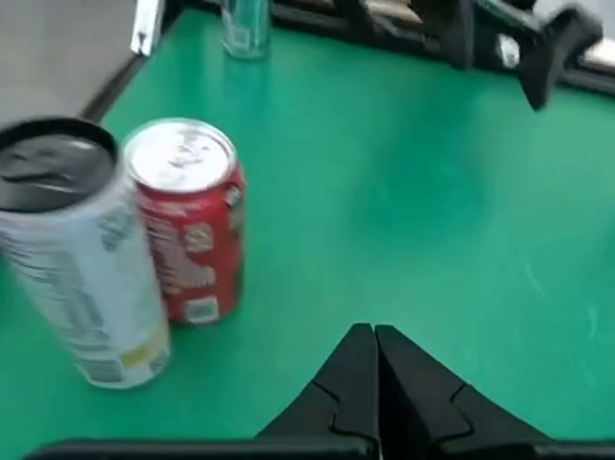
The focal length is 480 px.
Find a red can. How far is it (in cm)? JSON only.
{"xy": [191, 219], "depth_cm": 23.5}
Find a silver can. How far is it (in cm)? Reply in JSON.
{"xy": [76, 249], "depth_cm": 18.1}
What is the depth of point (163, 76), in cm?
48.8
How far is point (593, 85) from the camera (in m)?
0.58
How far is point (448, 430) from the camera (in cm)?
6.1
